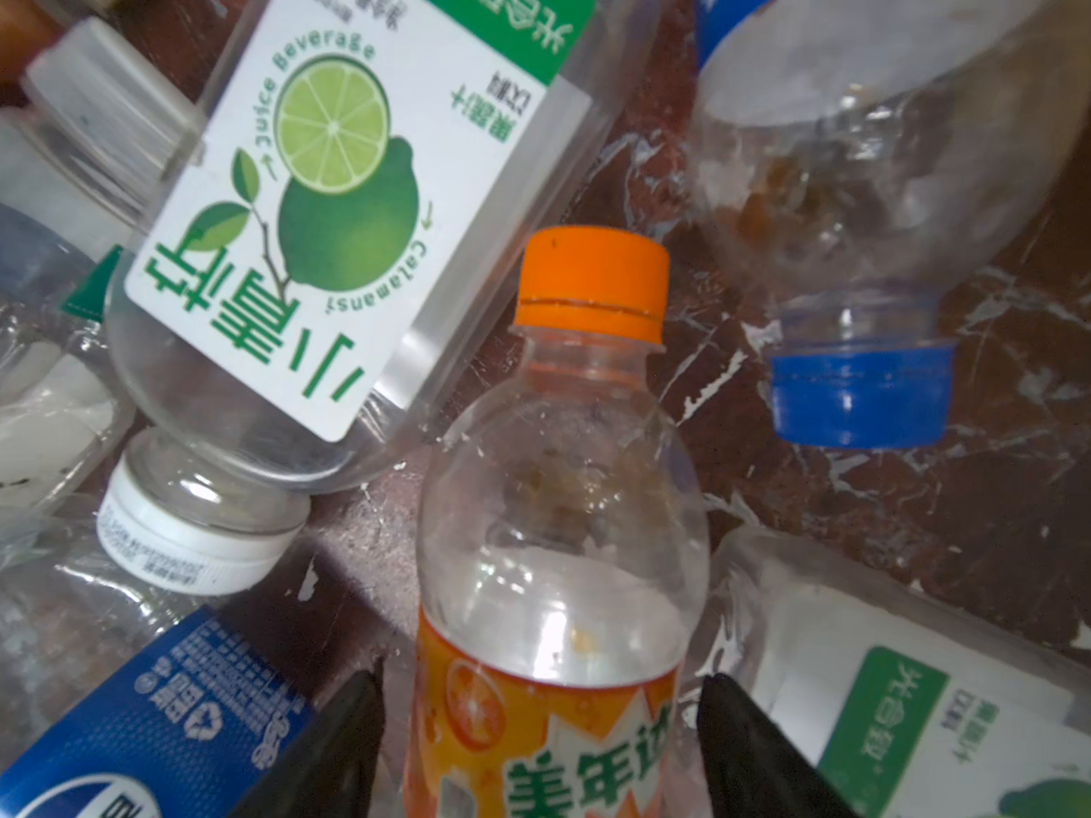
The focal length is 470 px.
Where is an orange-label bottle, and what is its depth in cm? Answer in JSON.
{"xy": [530, 760], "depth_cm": 8.0}
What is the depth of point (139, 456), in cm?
10.4
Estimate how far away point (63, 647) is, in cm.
9.8
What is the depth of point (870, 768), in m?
0.10
